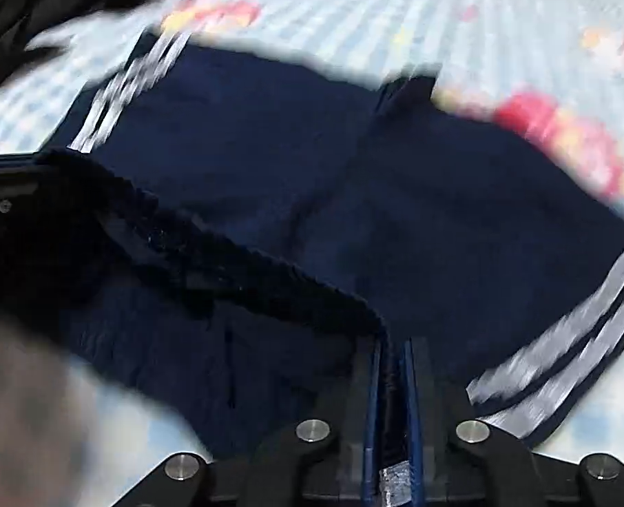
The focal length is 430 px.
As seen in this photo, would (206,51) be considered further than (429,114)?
Yes

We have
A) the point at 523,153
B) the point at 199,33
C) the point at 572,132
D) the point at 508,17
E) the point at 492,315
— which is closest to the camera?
the point at 492,315

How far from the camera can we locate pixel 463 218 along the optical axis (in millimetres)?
187

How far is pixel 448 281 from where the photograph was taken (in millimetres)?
159

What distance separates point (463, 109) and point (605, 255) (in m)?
0.14

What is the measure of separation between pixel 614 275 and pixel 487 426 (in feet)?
0.46

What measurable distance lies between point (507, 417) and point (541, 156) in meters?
0.17

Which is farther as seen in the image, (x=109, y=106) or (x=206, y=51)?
(x=206, y=51)

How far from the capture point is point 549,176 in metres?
0.21

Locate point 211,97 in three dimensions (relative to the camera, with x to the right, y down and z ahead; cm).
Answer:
(-6.6, -9.6, 24.9)

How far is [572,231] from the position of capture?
183mm

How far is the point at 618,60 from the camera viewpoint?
1.200 ft

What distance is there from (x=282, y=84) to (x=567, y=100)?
0.24 meters

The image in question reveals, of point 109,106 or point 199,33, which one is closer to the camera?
point 109,106

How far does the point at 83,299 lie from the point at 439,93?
0.26 meters

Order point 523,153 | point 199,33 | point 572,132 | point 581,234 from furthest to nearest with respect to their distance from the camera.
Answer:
1. point 199,33
2. point 572,132
3. point 523,153
4. point 581,234

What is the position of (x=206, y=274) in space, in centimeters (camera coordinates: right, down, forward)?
(-4.0, 0.8, 15.6)

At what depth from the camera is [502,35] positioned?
387 mm

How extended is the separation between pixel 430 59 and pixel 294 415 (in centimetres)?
30.6

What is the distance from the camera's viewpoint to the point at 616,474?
5.4 centimetres

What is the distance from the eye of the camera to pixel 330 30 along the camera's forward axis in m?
0.35

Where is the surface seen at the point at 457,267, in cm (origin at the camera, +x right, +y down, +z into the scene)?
(5.9, 0.6, 16.5)

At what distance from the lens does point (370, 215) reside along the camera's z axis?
7.26 inches
